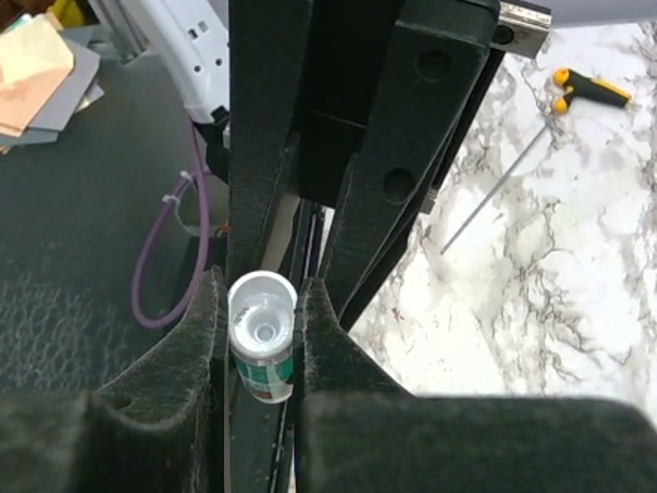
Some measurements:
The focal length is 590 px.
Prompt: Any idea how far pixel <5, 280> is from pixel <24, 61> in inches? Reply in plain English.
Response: Around 13.7in.

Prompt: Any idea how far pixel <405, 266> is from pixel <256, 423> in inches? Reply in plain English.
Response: Around 7.5in.

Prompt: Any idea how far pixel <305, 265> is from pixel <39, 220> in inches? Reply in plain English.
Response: Around 12.9in.

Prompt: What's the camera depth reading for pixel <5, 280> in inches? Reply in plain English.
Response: It's about 24.3in away.

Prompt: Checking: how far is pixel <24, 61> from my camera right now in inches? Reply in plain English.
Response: I'd estimate 30.9in.

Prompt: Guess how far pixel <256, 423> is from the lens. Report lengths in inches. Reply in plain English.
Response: Maybe 19.1in.

